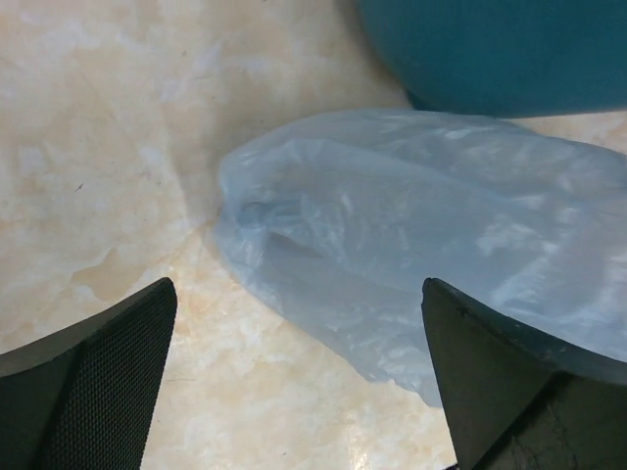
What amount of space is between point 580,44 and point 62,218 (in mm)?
269

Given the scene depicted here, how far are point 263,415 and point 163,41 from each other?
0.261 m

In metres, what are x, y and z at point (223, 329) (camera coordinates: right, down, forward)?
(-0.062, 0.065, 0.288)

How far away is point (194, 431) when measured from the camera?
11.42 inches

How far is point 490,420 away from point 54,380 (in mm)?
92

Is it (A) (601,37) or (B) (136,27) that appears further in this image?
(B) (136,27)

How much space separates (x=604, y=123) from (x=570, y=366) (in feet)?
1.350

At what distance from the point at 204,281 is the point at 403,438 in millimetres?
221

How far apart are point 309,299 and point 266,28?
0.584 feet

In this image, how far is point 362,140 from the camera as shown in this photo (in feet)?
0.785

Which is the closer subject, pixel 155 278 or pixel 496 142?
pixel 496 142

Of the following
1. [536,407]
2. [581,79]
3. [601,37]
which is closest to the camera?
[536,407]

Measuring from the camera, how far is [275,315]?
0.301m

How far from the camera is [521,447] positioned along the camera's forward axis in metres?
0.084

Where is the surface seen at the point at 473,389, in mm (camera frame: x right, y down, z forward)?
(40, 39, 107)

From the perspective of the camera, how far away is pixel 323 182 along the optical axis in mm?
244

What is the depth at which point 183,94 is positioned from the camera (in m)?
0.258

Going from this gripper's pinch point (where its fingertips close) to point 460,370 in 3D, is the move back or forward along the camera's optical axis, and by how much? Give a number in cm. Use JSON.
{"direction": "back", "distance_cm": 3.4}

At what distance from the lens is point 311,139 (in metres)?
0.240

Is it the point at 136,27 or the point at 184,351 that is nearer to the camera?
the point at 136,27

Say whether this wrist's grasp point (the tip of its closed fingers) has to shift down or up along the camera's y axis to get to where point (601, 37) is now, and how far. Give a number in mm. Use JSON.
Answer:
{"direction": "up", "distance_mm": 91}

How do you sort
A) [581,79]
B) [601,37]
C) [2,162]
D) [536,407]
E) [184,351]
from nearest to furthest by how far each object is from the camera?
1. [536,407]
2. [601,37]
3. [581,79]
4. [2,162]
5. [184,351]

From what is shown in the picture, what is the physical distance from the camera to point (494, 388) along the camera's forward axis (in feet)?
0.312

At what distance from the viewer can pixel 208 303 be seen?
28.1 centimetres

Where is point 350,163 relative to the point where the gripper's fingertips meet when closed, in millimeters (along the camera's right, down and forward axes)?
(25, -59, 88)

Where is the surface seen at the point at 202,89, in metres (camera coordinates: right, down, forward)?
(-0.070, -0.091, 0.261)

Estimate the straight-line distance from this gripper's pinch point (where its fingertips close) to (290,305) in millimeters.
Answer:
145
